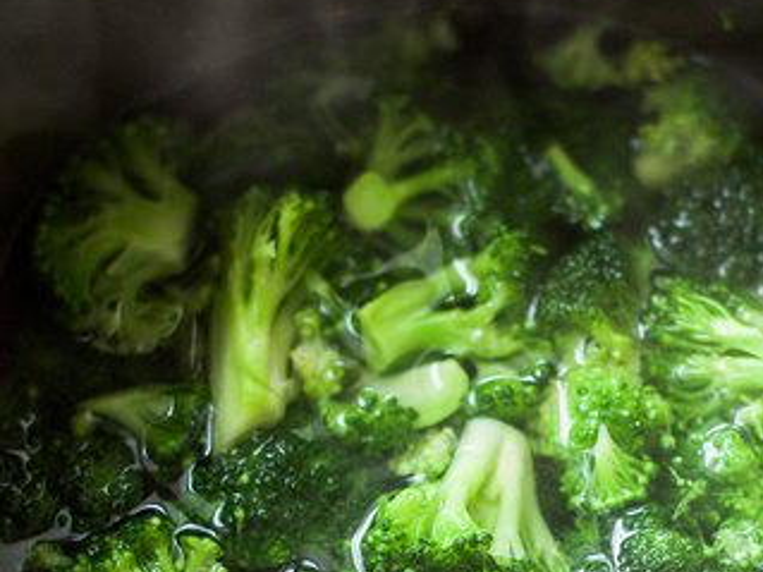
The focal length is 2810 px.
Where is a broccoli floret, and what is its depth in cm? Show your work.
Position in the image: (261, 309)
Edge pixels: (228, 448), (285, 195)
Size in pixels = sqrt((285 - 228)^2 + (448 - 195)^2) = 259 px
Real size: about 6.2 cm
Distance from the camera = focal length * real size / size in pixels = 2810 * 6.2 / 259 = 67.3 cm
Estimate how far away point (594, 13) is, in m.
0.736
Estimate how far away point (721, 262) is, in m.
0.686
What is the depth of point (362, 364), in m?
0.668
